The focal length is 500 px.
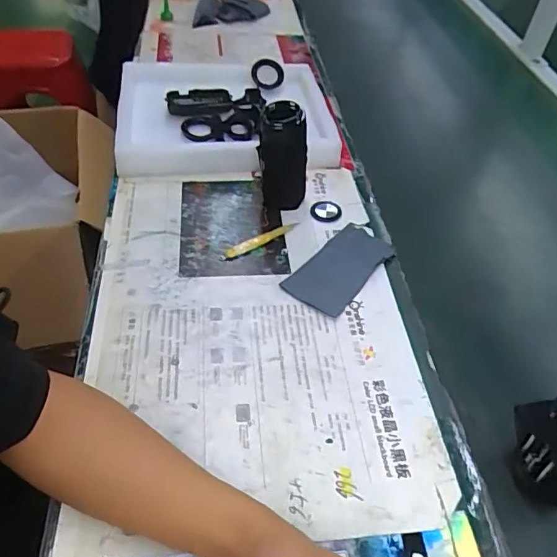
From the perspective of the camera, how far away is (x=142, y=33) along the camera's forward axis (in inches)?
44.67

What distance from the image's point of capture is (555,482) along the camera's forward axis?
1.462ft

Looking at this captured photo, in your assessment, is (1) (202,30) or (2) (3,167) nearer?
(2) (3,167)

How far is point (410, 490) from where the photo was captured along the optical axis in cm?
47.0

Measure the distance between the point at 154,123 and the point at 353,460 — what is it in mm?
646

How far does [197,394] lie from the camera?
0.527 metres

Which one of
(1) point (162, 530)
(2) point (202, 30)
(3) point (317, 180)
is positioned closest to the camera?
(1) point (162, 530)

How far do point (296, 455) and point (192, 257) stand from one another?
30.1cm

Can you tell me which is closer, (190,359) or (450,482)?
(450,482)

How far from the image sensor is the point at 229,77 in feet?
3.151

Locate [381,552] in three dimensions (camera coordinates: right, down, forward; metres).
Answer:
(0.090, 0.240, 0.434)

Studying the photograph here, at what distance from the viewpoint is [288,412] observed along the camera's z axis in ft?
1.699

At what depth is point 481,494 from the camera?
46.5cm

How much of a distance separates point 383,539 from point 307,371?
182mm

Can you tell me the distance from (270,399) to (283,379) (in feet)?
0.093

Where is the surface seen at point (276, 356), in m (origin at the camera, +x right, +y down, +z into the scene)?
(-0.002, 0.088, 0.564)

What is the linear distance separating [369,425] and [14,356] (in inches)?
13.56

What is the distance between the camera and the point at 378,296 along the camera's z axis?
63.3cm

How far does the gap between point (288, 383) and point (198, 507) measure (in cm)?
18.0

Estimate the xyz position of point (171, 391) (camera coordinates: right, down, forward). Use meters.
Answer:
(-0.114, 0.120, 0.528)

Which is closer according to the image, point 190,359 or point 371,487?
point 371,487

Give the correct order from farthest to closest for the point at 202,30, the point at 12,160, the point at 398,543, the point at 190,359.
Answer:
the point at 202,30
the point at 12,160
the point at 190,359
the point at 398,543

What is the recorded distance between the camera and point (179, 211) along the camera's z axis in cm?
72.6
